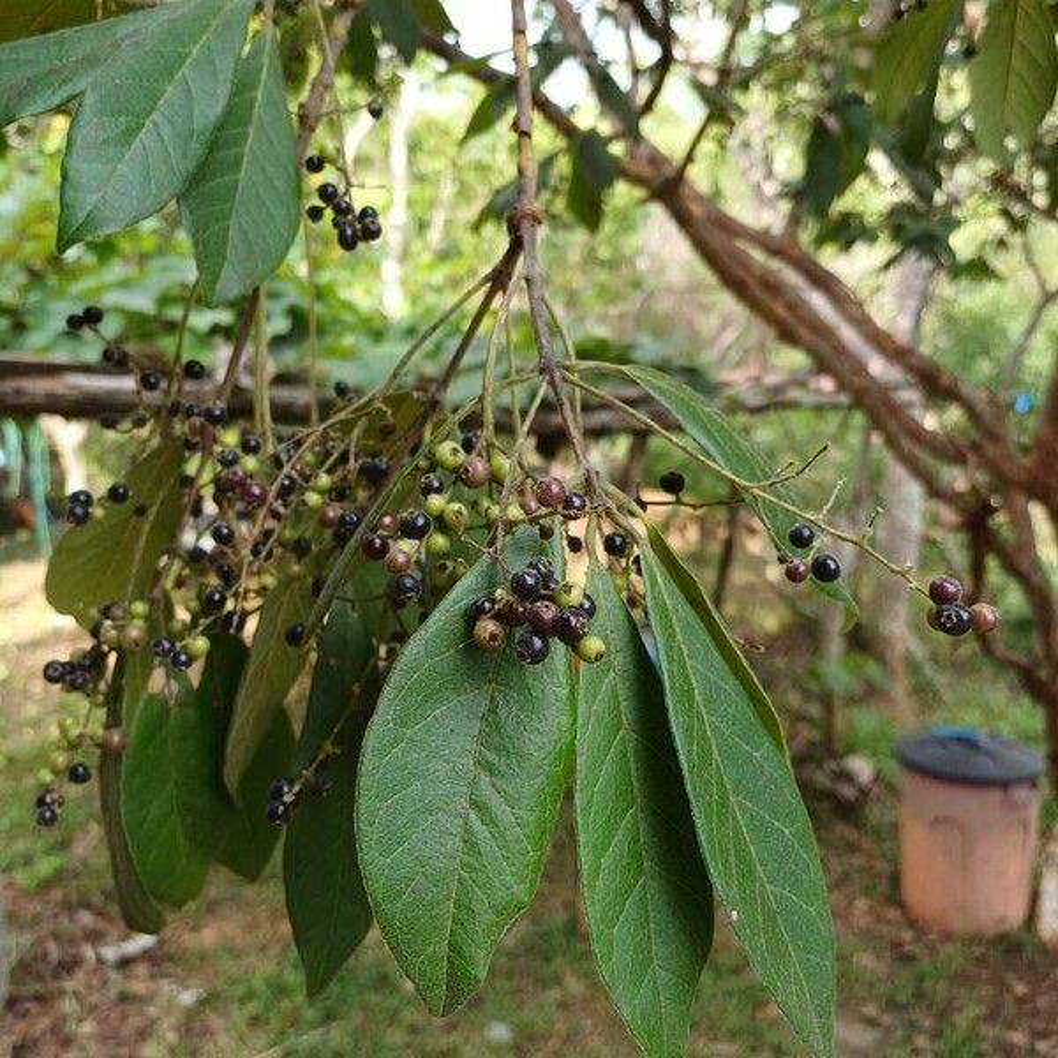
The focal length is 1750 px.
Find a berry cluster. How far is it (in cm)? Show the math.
Pixel: (536, 616)
Opposite edges: (469, 607), (589, 623)
Span in pixels = √((589 - 469)² + (623 - 607)²) = 121 px
True span ≈ 2.8 cm
Distance from the camera = focal length · true span / span in pixels = 1750 · 2.8 / 121 = 40.5 cm
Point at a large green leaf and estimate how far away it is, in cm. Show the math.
Pixel: (745, 813)
Opposite edges: (653, 538), (829, 1053)
Span in pixels = √((829 - 653)² + (1053 - 538)²) = 544 px
True span ≈ 13.3 cm
Distance from the camera = focal length · true span / span in pixels = 1750 · 13.3 / 544 = 42.8 cm
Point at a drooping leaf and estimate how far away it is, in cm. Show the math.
Pixel: (637, 836)
Opposite edges: (595, 565), (665, 1055)
Span in pixels = √((665 - 595)² + (1055 - 565)²) = 495 px
True span ≈ 12.0 cm
Distance from the camera = focal length · true span / span in pixels = 1750 · 12.0 / 495 = 42.4 cm
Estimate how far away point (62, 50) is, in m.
0.46
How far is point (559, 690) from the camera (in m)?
0.42
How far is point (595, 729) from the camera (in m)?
0.42
